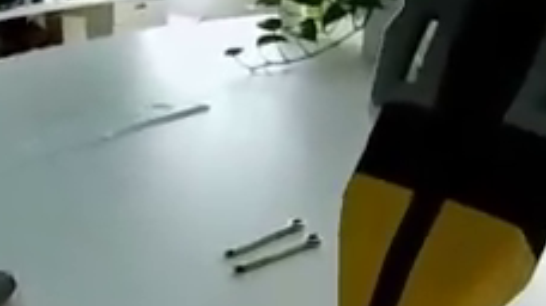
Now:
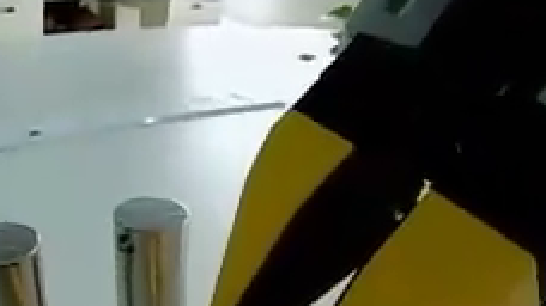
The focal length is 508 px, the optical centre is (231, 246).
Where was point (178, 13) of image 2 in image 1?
[123, 16]
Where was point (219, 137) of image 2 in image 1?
[135, 154]
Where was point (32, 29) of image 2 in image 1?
out of view
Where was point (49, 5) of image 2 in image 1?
out of view
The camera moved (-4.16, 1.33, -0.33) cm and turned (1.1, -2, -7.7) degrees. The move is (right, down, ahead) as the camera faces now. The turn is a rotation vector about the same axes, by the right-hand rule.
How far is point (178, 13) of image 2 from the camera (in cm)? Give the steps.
Match in image 1: (123, 16)
Lens distortion: too large to triangulate
Depth ≈ 300.3 cm
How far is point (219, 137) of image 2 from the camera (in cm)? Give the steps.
Match in image 1: (135, 154)
Lens distortion: small
Corrected for the turn = (135, 154) rotated by (-1.1, 2, 7.7) degrees = (166, 154)
Disparity in x = 166 − 219 = -53 px
Pixels from centre = 166 − 231 = -65 px
Depth = (focal length × move right − pixels from centre × move ahead) ÷ disparity = (508 × (-4.16) − (-65) × (-0.33)) ÷ (-53) = (-2113.28 − 21.45) ÷ (-53) = -2134.73 ÷ (-53) = 40.3 cm
